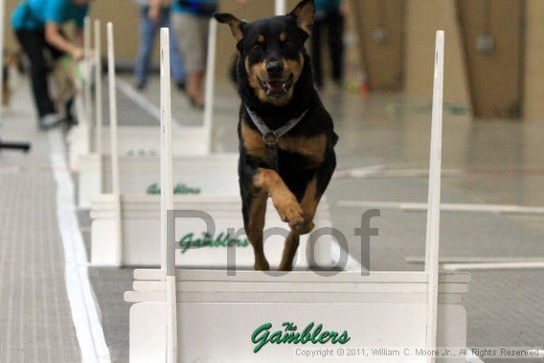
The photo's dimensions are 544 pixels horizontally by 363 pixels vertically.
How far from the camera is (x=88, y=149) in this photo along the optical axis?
21.2 meters

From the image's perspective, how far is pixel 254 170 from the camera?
10.5 m

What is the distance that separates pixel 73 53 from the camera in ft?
88.2

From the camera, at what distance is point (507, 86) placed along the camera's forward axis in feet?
102

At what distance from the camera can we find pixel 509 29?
101ft

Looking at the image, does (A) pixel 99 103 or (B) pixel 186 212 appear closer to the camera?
(B) pixel 186 212

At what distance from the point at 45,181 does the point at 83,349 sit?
11273mm

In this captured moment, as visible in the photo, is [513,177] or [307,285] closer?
[307,285]

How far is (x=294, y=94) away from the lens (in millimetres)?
10539

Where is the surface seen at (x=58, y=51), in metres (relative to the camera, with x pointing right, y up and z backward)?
(-2.48, 1.51, -29.15)

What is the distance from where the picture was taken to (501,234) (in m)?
15.6

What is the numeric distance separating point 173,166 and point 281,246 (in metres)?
2.45

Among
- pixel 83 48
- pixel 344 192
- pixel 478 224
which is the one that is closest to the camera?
pixel 478 224

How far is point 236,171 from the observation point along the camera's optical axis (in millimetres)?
16218

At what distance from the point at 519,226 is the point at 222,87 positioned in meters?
31.1

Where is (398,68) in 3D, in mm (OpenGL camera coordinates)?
(2237, 1992, -44190)

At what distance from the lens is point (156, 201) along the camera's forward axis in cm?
1380

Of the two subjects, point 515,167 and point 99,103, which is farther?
point 515,167

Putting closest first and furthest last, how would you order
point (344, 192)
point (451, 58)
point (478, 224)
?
point (478, 224) → point (344, 192) → point (451, 58)

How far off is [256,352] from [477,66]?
22.8 meters

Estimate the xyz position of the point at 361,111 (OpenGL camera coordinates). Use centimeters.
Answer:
(127, 100, -3569)

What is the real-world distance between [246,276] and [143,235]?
14.6ft

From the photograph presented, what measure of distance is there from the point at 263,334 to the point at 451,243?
18.6 ft
